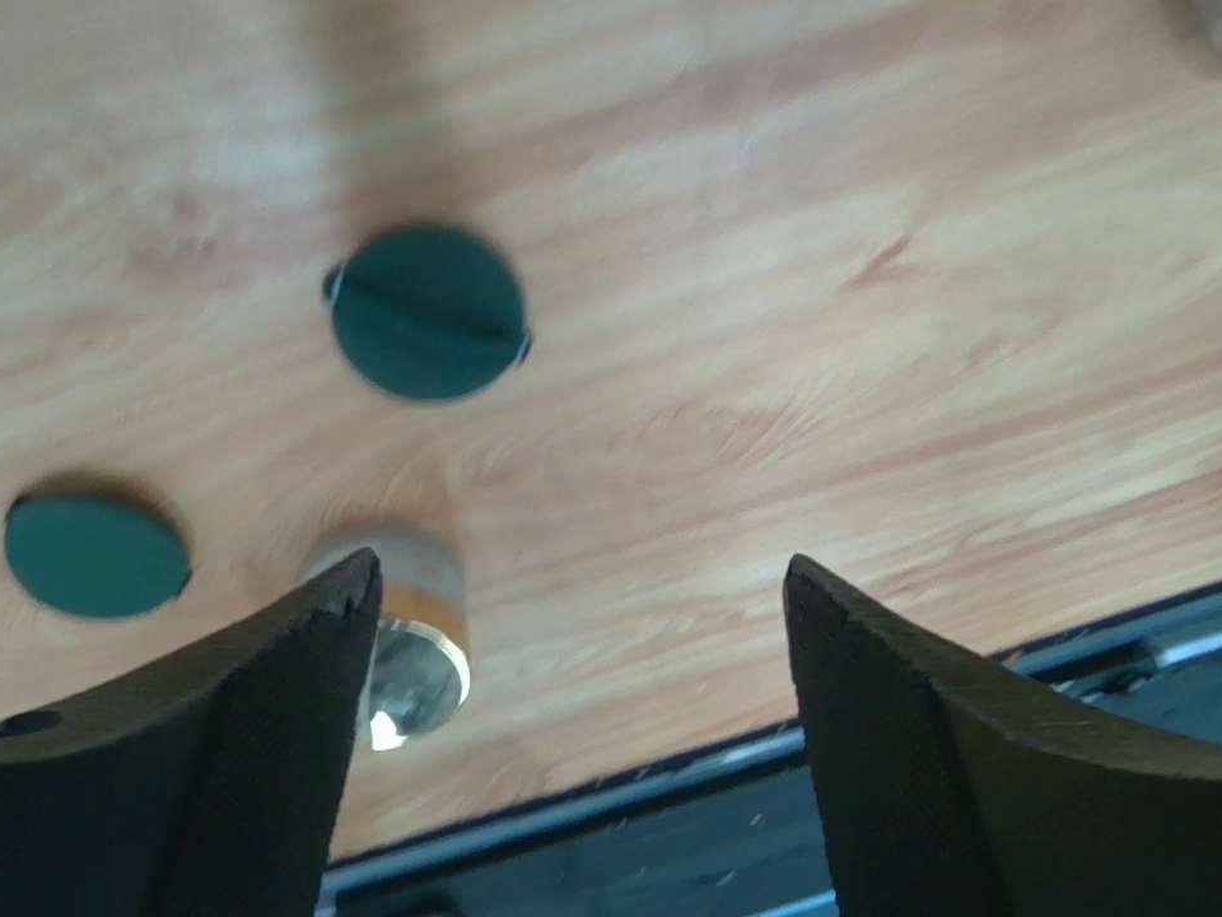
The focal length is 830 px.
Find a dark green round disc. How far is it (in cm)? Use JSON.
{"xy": [96, 552], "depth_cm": 24.9}
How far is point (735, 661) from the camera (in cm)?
34.2
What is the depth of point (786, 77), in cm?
21.5
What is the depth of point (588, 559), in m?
0.30
